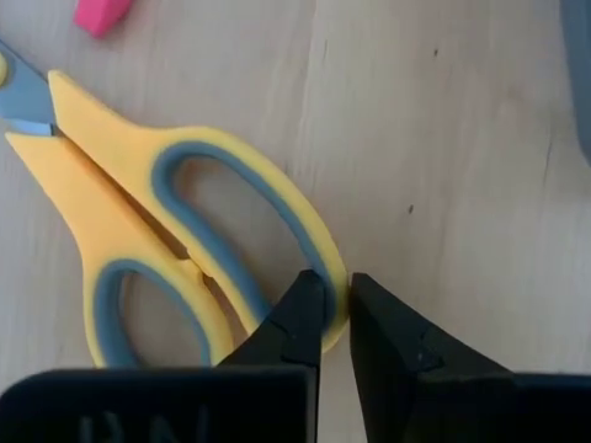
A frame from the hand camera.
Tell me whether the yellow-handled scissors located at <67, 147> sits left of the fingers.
yes
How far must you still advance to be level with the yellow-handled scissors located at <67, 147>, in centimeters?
around 1.4 cm
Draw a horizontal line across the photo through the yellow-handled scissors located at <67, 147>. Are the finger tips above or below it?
below
